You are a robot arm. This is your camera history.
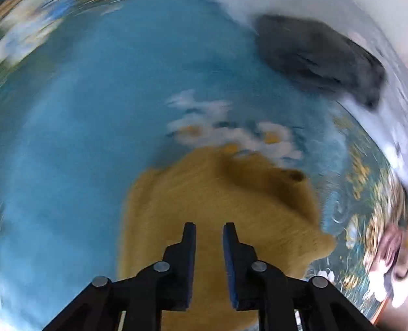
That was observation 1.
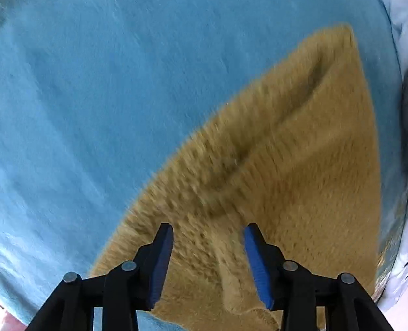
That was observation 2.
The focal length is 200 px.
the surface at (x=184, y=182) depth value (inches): 5.1
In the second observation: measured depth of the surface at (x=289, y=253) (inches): 6.1
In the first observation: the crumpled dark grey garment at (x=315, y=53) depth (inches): 9.3
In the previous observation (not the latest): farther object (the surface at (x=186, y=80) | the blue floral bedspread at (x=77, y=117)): surface at (x=186, y=80)
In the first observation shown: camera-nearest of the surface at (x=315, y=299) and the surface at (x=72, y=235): surface at (x=315, y=299)
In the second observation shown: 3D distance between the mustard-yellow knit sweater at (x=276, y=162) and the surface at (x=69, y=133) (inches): 5.5
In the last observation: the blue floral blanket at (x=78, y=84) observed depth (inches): 4.0
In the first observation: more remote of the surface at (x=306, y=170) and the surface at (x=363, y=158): surface at (x=363, y=158)
